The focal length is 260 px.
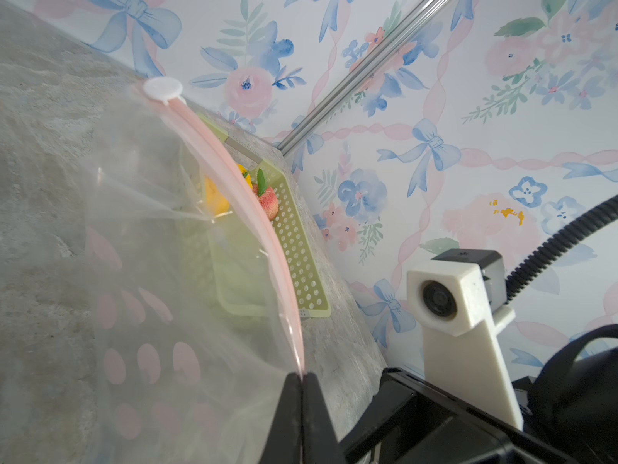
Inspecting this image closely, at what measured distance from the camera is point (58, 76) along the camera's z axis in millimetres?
327

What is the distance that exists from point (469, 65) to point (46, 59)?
32.28 inches

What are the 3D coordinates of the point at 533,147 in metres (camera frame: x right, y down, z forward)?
(0.498, -0.176, 0.593)

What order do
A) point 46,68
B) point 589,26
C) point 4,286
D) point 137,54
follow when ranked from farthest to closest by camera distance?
point 589,26 → point 137,54 → point 46,68 → point 4,286

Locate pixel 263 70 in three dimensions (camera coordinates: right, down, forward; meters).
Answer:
(-0.110, -0.360, 0.623)

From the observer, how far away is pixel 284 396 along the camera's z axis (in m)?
0.079

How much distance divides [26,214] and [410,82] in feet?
2.649

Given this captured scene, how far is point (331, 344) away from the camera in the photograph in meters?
0.510

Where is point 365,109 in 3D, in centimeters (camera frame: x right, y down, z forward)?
(16.6, -33.6, 77.2)

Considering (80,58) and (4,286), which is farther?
(80,58)

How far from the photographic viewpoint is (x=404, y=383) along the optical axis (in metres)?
0.161

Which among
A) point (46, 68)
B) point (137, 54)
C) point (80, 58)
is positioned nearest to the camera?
point (46, 68)

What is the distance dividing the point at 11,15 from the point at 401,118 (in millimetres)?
746

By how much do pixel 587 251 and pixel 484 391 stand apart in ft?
2.034

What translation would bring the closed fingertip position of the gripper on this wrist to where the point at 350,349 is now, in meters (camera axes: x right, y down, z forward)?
(0.089, 0.183, 0.459)

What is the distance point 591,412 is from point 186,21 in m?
0.666

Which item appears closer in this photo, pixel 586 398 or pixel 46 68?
pixel 586 398

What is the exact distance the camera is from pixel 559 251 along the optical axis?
0.487ft

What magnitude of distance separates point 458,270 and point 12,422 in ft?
0.961

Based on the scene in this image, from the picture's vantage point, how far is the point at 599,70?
54.9cm

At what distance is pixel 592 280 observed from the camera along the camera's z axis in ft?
1.754

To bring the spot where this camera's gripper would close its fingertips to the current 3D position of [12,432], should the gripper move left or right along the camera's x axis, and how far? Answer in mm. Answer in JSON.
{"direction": "left", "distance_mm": 193}

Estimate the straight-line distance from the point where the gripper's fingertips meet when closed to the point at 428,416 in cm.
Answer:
9.7

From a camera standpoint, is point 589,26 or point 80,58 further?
point 589,26

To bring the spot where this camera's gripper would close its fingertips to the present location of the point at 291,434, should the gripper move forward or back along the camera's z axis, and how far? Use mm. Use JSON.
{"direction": "back", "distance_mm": 29}

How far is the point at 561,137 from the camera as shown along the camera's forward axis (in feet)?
1.874

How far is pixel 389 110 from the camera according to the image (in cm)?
74.1
